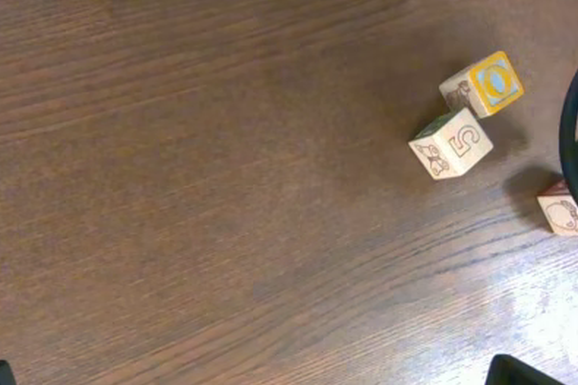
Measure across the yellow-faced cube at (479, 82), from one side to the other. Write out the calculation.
True size ≈ 3.0 cm
Opposite edges: (470, 67), (495, 110)
Apparent size = sqrt((495 - 470)^2 + (110 - 67)^2) = 50 px
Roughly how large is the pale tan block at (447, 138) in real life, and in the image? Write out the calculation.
True size ≈ 3.4 cm
Opposite edges: (435, 122), (469, 168)
Apparent size = sqrt((469 - 435)^2 + (168 - 122)^2) = 57 px
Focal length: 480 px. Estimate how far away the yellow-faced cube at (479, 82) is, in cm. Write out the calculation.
Depth = focal length * true size / apparent size = 480 * 3.0 / 50 = 28.8 cm
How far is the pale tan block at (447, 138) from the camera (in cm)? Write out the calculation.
Depth = focal length * true size / apparent size = 480 * 3.4 / 57 = 28.6 cm
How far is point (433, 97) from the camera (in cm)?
31.3
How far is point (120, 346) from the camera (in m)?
0.272
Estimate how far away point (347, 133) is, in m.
0.301
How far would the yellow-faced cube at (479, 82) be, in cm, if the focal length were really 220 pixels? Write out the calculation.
Depth = focal length * true size / apparent size = 220 * 3.0 / 50 = 13.2 cm
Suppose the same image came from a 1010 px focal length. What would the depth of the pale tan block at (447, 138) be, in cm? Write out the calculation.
Depth = focal length * true size / apparent size = 1010 * 3.4 / 57 = 60.2 cm
